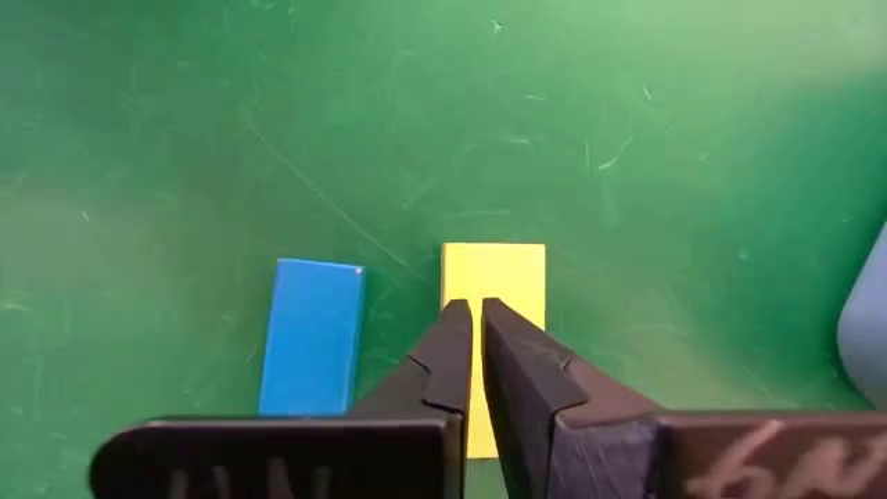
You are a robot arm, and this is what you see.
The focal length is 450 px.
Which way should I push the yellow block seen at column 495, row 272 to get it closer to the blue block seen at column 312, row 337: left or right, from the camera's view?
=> left
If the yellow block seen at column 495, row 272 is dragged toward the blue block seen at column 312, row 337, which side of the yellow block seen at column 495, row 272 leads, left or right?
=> left
